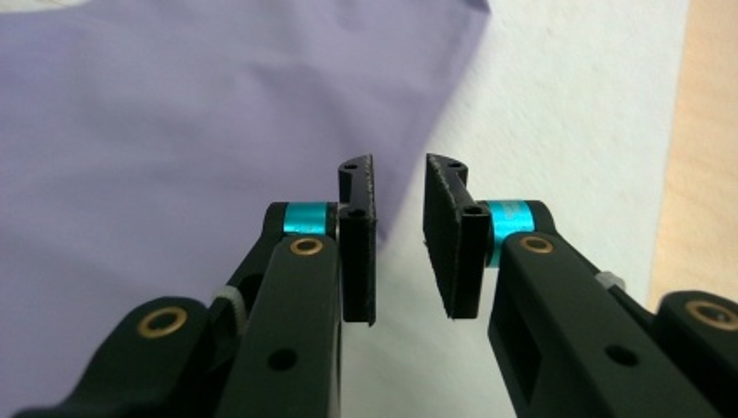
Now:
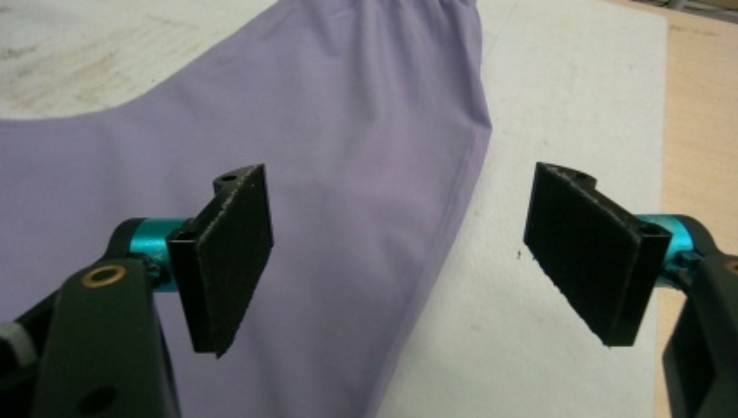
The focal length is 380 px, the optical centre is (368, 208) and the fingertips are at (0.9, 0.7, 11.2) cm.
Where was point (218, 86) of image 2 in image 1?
out of view
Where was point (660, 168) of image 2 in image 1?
[678, 58]
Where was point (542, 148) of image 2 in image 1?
[544, 39]
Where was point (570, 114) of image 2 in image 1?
[580, 2]
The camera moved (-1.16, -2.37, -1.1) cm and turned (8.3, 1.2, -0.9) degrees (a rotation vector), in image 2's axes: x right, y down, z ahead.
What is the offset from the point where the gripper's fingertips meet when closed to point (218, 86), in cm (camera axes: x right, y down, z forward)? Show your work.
In image 1: out of view, so can't triangulate
Estimated depth ~ 24.2 cm
Right of the camera = (x - centre x) * depth / focal length = (218 - 368) * 24.2 / 380 = -9.6 cm
Down from the camera = (y - centre y) * depth / focal length = (86 - 208) * 24.2 / 380 = -7.8 cm
From the fingertips = (right, down, depth) - fingertips = (-9.6, -7.8, 24.2) - (0.9, 0.7, 11.2) = (-10.5, -8.5, 13.0) cm
Between the fingers? no
